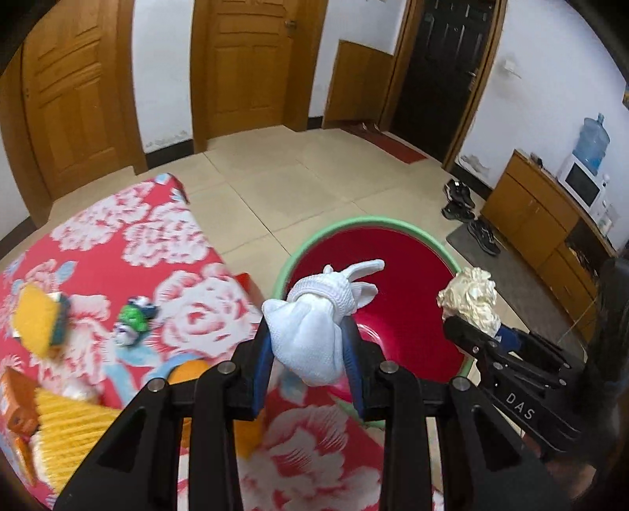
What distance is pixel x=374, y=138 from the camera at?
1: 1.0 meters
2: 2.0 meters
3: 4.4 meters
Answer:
2: 2.0 meters
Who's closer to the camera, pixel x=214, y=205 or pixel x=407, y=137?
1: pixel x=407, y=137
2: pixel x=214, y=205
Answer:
2: pixel x=214, y=205
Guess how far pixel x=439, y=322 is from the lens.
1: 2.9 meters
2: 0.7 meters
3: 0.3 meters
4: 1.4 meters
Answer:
3: 0.3 meters
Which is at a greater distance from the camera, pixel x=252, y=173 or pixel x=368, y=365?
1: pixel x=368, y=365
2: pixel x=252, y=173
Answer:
2: pixel x=252, y=173
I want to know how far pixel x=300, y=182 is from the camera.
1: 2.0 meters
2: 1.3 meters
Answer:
2: 1.3 meters
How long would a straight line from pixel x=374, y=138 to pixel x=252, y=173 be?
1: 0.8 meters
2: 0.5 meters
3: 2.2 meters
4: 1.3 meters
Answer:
4: 1.3 meters
